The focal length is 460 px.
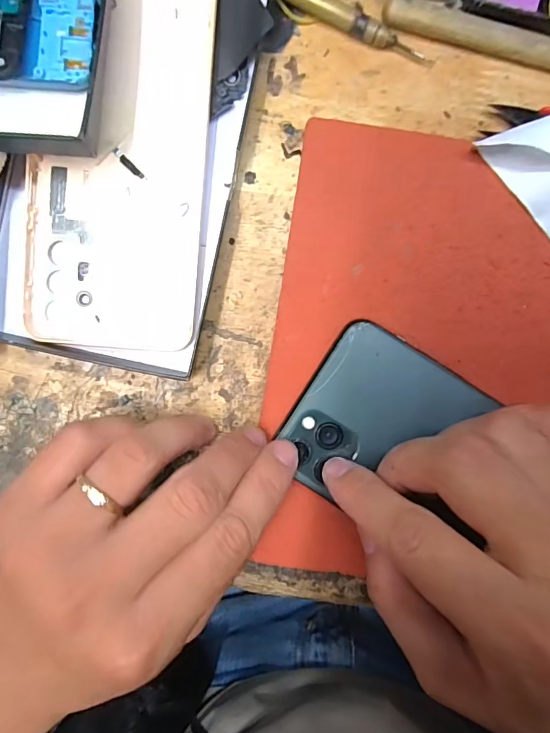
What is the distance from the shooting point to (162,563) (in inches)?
5.90

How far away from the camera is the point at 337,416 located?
199 mm

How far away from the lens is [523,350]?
0.21 meters

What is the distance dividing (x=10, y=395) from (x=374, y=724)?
0.28m

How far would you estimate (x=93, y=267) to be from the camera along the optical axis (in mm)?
200

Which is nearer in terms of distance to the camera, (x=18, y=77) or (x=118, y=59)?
(x=18, y=77)

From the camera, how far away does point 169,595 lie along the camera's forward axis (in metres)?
0.15

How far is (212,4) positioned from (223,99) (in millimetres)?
36

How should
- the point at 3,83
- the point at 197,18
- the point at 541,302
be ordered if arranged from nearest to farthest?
1. the point at 3,83
2. the point at 197,18
3. the point at 541,302

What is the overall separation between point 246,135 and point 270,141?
11 mm

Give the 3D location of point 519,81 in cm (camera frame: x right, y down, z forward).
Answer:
(11.0, -12.9, 20.9)

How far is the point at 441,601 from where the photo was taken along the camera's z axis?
148 millimetres

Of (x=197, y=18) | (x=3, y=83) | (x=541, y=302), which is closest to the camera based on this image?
(x=3, y=83)

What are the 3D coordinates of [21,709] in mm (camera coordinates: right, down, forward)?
(-96, 130, 175)

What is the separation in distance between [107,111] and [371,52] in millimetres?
120

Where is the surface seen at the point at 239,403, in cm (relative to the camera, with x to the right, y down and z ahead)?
(-1.7, 1.7, 21.2)

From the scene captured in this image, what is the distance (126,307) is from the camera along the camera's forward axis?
0.663 feet

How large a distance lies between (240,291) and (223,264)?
0.57 inches

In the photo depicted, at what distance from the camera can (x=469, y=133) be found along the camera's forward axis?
0.21 m

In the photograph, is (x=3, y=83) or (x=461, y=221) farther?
(x=461, y=221)

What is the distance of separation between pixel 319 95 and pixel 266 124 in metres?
0.03

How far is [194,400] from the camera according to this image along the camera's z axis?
0.690ft
